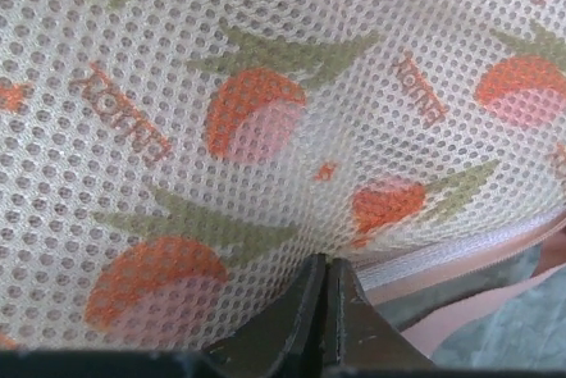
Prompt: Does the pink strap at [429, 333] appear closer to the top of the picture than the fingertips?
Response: No.

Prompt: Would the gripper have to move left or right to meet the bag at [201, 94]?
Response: It's left for the bag at [201, 94].

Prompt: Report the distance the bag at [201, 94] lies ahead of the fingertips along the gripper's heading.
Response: Looks like 0.8 cm.

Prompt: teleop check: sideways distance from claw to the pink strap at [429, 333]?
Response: Just about 3.4 cm to the right.

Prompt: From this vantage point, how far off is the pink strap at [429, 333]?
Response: About 17.5 cm.

